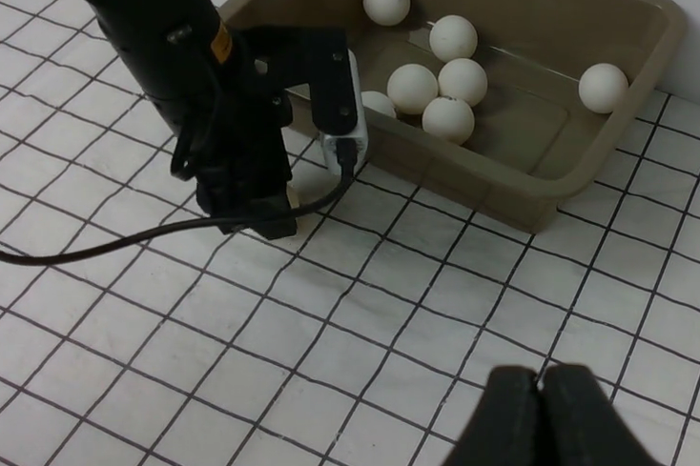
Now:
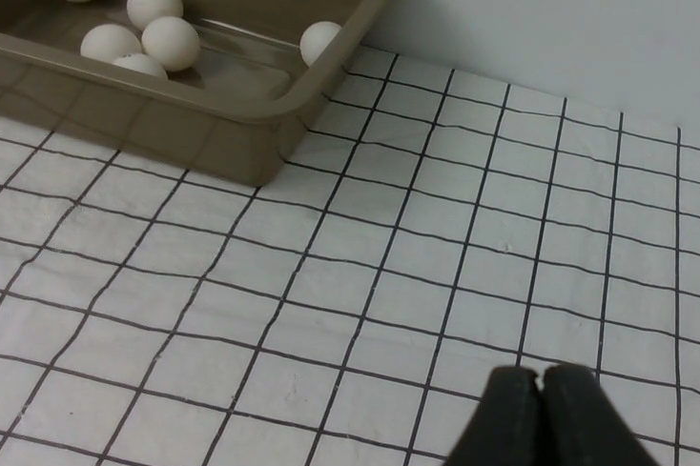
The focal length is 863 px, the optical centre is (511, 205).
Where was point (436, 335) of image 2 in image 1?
[683, 415]
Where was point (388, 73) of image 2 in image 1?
[659, 116]
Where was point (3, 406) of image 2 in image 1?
[322, 430]
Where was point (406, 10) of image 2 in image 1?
[686, 55]
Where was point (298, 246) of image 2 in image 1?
[564, 302]
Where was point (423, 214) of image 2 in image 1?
[681, 280]
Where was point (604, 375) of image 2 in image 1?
out of view
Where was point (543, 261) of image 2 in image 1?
out of view
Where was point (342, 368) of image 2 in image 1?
hidden
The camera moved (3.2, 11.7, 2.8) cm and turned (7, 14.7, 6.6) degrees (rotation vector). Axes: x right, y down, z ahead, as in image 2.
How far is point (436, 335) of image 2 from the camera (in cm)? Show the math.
Same point in image 1: (683, 415)
Lens distortion: small
With the camera's turn undone = (683, 415) rotated by (-7, -14.7, -6.6) degrees = (491, 516)
Parallax in y = 516 - 335 = 181 px
Pixels from centre = 516 - 205 = 311 px
Depth = (focal length * move down - pixels from centre * move ahead) / parallax = (863 * 11.7 - 311 * 2.8) / 181 = (10097.1 - 870.8) / 181 = 9226.3 / 181 = 51.0 cm
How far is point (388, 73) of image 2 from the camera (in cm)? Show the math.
Same point in image 1: (659, 116)
Lens distortion: small
With the camera's turn undone = (659, 116) rotated by (-7, -14.7, -6.6) degrees = (431, 219)
Parallax in y = 219 - 73 = 146 px
Pixels from centre = 219 - 205 = 14 px
Depth = (focal length * move down - pixels from centre * move ahead) / parallax = (863 * 11.7 - 14 * 2.8) / 146 = (10097.1 - 39.2) / 146 = 10057.9 / 146 = 68.9 cm
